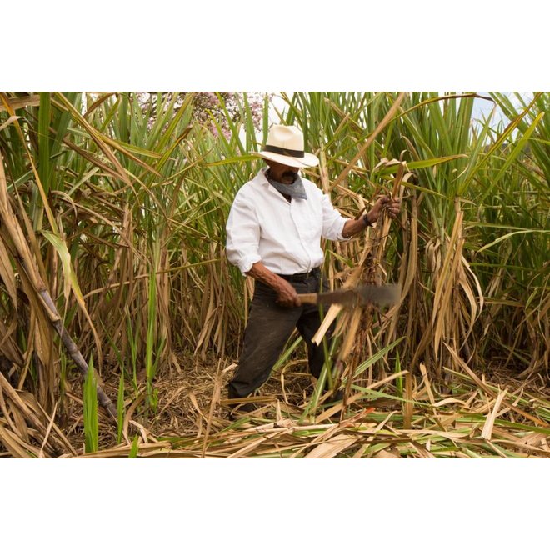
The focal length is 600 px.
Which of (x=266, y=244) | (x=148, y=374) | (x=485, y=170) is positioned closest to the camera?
(x=148, y=374)

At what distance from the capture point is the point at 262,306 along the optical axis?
256cm

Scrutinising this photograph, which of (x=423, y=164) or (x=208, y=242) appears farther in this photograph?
(x=208, y=242)

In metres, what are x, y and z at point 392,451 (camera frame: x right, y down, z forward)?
(0.36, 0.54, 1.84)

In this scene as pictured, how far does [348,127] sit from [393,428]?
1.51 m

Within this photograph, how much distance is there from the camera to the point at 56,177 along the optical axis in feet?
6.67

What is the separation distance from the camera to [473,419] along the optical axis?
89.0 inches

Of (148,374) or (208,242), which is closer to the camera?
(148,374)

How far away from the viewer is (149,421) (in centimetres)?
258

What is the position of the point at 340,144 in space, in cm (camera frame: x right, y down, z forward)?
(33, -65, 301)

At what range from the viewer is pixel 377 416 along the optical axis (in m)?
2.33

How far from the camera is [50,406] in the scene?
2.01m

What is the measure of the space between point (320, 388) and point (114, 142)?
1187 millimetres

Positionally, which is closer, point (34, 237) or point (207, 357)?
point (34, 237)

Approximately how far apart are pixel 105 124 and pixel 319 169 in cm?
107

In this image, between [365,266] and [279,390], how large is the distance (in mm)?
1328

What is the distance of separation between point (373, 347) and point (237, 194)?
1.03 m

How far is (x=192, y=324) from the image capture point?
145 inches

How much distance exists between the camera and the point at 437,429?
2197mm

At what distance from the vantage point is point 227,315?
3.41m

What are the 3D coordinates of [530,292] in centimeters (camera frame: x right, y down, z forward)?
(125, 8, 295)

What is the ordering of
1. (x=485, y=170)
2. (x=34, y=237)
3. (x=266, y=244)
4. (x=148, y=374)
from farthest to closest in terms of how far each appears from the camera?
1. (x=485, y=170)
2. (x=266, y=244)
3. (x=148, y=374)
4. (x=34, y=237)

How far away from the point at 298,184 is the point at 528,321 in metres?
1.28
